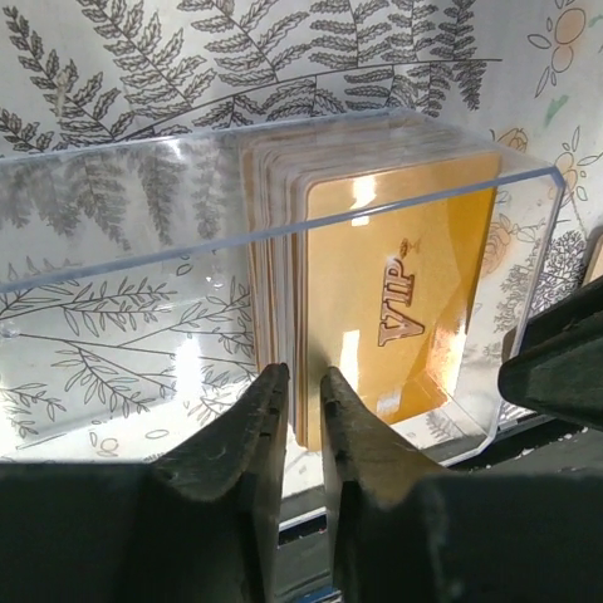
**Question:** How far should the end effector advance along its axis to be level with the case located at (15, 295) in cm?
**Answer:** 1.5 centimeters

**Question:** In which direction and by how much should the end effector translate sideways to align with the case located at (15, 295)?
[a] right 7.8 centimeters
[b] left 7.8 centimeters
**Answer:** [b]

